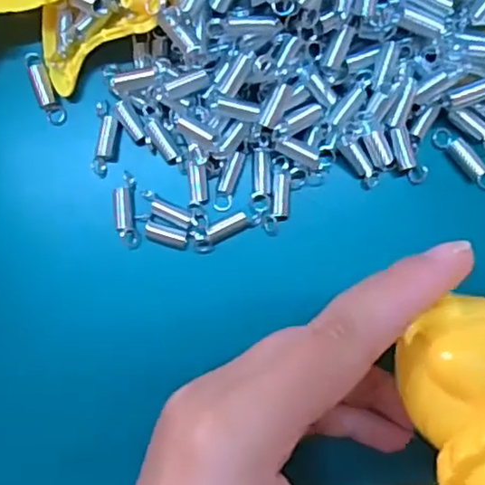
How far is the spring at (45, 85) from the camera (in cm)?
23.5
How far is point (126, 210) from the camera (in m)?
0.23
